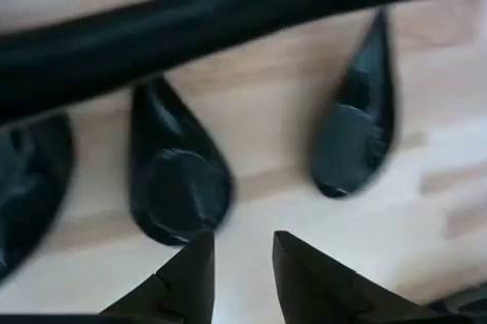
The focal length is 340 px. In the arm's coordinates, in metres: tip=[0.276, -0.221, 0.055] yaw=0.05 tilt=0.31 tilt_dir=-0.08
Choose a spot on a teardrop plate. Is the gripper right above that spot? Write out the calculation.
Teardrop plate: pixel (177, 187)
Spot straight below the gripper: (199, 185)
Gap right in the picture ≈ -0.011 m
Gap up in the picture ≈ 0.001 m
Picture right, in the arm's axes = (cos(yaw), sin(yaw)) = (cos(0.05), sin(0.05)) = (0.999, 0.050)
Picture up, in the arm's axes = (-sin(yaw), cos(yaw)) = (-0.050, 0.999)
Move = gap right · picture right + gap up · picture up = -0.011 · (0.999, 0.050) + 0.001 · (-0.050, 0.999) = (-0.011, 0.000) m
Target = tip + move = (0.276, -0.221) + (-0.011, 0.000) = (0.265, -0.221) m
Distance to move = √((-0.011)² + 0.000²) = 0.011 m
Lined up (within 0.02 m)? 0.011 < 0.02, so yes
